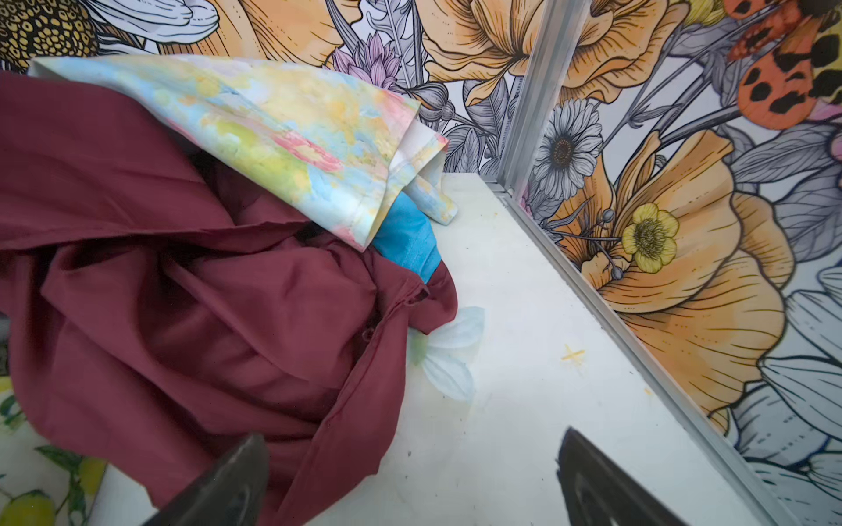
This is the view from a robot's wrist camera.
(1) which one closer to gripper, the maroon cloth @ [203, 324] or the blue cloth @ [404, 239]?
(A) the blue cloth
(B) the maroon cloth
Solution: B
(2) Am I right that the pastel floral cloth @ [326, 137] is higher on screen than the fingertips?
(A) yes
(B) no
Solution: A
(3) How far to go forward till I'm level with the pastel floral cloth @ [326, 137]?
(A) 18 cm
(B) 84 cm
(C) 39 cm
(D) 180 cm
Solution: A
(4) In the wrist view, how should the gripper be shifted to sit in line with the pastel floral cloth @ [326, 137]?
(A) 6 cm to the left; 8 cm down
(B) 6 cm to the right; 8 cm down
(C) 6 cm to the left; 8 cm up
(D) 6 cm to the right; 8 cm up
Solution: C
